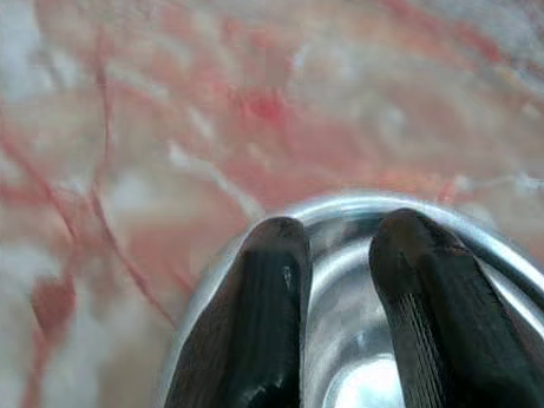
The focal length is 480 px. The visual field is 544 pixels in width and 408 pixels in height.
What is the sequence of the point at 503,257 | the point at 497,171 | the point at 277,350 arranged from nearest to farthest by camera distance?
the point at 277,350, the point at 503,257, the point at 497,171

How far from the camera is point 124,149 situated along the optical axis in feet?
0.717

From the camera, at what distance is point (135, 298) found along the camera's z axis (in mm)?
176

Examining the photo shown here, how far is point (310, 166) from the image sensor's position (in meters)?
0.249

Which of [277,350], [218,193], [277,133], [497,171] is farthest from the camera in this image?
[497,171]

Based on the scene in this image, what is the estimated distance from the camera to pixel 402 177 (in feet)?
0.877

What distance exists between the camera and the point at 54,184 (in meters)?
0.197

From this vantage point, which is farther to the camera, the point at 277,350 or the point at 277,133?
the point at 277,133

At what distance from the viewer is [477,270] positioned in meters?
0.073

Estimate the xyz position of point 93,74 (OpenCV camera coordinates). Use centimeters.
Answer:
(-8.7, -6.3, 24.1)

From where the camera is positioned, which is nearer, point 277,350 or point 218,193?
point 277,350

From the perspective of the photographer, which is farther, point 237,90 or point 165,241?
point 237,90

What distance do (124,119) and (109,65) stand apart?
3.9 cm

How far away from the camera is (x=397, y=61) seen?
0.350 meters

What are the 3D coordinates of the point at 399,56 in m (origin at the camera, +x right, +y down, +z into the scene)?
(0.097, -0.112, 0.358)

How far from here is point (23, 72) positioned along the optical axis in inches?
8.97

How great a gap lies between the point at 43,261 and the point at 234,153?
99 millimetres

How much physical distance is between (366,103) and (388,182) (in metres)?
0.067

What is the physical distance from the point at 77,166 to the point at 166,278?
63mm

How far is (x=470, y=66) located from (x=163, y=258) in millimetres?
317

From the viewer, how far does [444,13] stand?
441 mm

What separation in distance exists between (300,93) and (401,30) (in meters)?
0.157

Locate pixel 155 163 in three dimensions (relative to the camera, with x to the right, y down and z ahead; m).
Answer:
(-0.052, -0.018, 0.219)
